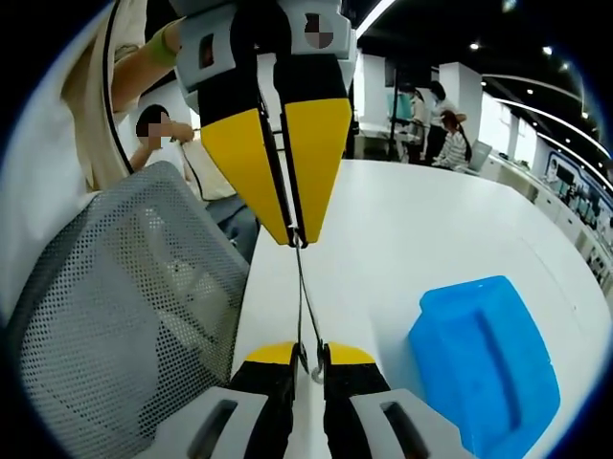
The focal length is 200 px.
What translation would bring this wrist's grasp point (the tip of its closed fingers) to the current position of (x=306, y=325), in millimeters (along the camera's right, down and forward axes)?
(-6, 10, 45)

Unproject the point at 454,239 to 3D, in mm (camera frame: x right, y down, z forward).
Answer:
(236, -9, 267)

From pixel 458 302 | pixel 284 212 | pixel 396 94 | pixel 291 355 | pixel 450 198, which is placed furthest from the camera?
pixel 396 94

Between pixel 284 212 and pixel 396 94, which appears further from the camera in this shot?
pixel 396 94

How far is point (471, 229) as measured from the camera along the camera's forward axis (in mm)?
291

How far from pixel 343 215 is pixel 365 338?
207 millimetres

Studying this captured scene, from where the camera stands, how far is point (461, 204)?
378 millimetres

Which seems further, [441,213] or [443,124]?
[443,124]

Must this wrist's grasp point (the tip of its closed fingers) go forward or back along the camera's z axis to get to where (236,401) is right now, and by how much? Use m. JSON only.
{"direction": "back", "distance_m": 0.080}

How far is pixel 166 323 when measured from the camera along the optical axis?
0.138 metres

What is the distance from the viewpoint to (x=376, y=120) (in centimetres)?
346.6

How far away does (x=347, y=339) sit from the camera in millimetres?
158

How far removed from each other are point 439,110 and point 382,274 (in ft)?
7.661

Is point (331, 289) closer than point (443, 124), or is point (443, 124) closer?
point (331, 289)

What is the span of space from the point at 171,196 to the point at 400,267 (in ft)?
0.863

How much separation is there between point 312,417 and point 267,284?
140mm

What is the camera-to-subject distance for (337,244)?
0.262m

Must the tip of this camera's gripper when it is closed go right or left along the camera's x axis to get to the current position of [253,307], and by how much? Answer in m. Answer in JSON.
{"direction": "left", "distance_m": 0.058}

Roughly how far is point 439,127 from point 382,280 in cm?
235.5

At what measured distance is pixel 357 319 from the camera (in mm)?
174

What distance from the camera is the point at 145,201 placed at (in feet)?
0.439

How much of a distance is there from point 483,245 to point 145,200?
46.7 cm

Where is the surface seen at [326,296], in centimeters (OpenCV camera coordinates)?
(1.7, 5.2, 19.6)

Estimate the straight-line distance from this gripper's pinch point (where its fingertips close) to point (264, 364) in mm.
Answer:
59

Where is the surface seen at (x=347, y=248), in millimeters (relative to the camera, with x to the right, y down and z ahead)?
(49, 4, 256)

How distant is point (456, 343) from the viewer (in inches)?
5.31

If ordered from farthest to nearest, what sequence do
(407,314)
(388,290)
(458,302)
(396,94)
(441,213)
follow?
(396,94) > (441,213) > (388,290) > (407,314) > (458,302)
